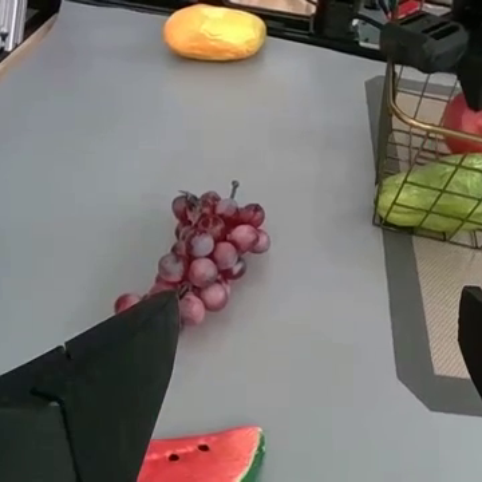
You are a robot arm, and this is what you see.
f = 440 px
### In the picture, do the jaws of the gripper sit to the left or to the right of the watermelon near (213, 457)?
Right

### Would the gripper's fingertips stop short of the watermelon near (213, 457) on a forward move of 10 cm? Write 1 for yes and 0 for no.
0

